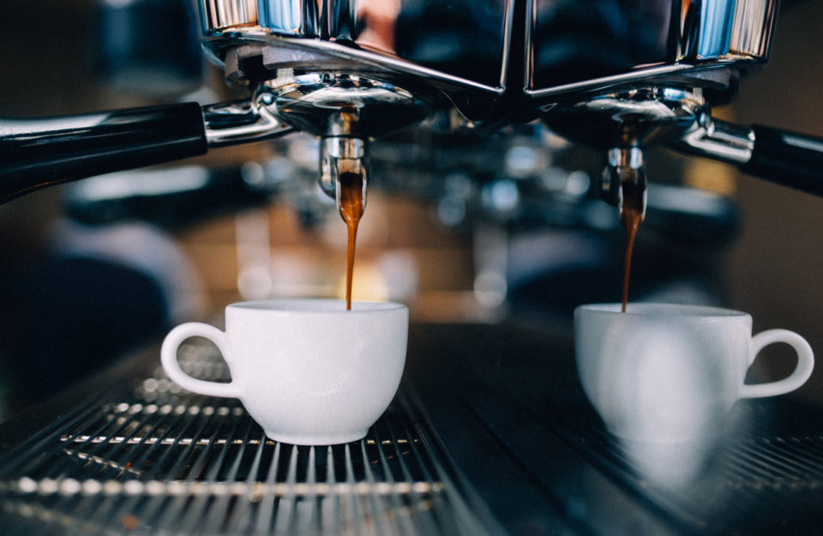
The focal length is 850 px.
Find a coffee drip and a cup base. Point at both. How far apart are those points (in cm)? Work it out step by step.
Coffee drip: pixel (351, 218), depth ≈ 35.0 cm
Cup base: pixel (316, 438), depth ≈ 32.9 cm
Offset across the image ≈ 8.7 cm
Depth offset = 35.0 − 32.9 = 2.1 cm
Straight-line distance = √(offset across the image² + depth offset²) = √(8.7² + 2.1²) = 8.9 cm
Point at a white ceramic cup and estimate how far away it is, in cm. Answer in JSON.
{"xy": [304, 364], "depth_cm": 32.3}
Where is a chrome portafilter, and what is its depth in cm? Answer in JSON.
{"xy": [340, 117], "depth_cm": 33.3}
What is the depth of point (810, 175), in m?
0.35
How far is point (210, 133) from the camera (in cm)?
35.0
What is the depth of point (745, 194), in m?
0.50
